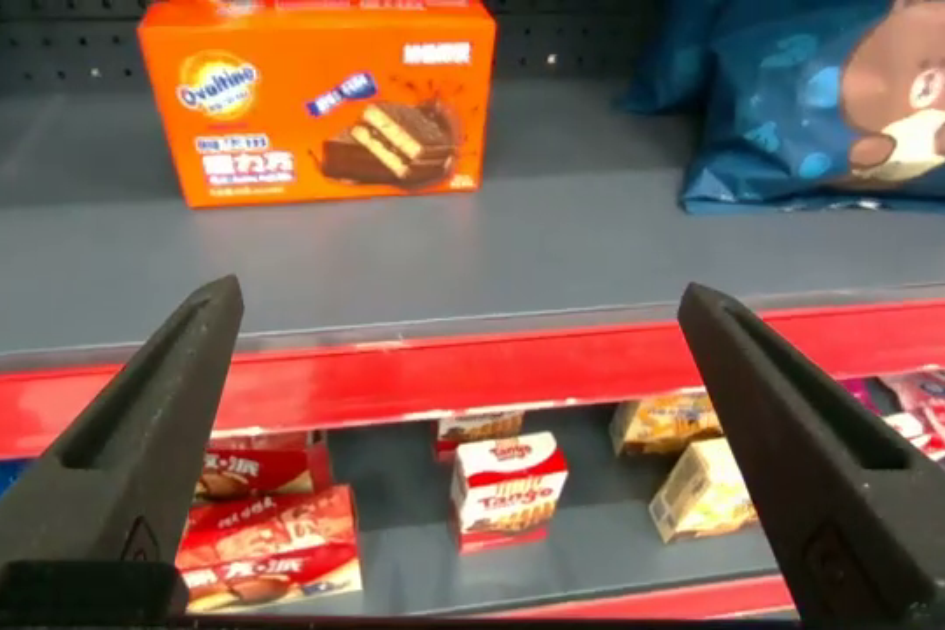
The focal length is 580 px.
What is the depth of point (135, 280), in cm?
29.8
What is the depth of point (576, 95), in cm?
49.5
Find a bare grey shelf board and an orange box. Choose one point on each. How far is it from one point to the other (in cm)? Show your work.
Bare grey shelf board: pixel (39, 245), depth ~ 31.7 cm
Orange box: pixel (324, 93), depth ~ 31.7 cm
Offset in the image plane ~ 17.8 cm
Depth offset = 31.7 - 31.7 = 0.0 cm
Straight-line distance = sqrt(offset in the image plane**2 + depth offset**2) = sqrt(17.8**2 + 0.0**2) = 17.8 cm
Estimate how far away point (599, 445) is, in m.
0.71
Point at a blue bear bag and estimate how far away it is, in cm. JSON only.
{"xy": [844, 125], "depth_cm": 32.8}
